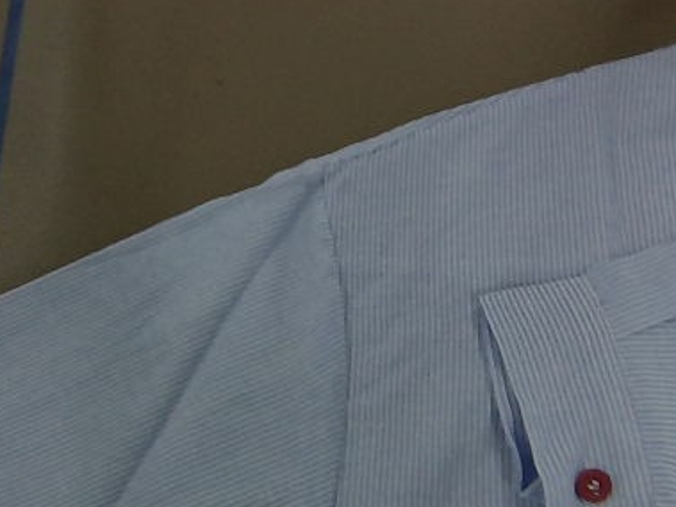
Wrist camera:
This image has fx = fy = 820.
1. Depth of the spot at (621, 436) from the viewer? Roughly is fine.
32 cm
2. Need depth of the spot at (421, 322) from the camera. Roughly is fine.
35 cm
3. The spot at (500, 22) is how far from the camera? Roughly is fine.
40 cm
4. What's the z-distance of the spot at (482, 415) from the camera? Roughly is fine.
33 cm
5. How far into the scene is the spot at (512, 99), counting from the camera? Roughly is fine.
38 cm
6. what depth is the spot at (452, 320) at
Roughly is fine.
35 cm
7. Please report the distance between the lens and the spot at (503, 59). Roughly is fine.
39 cm
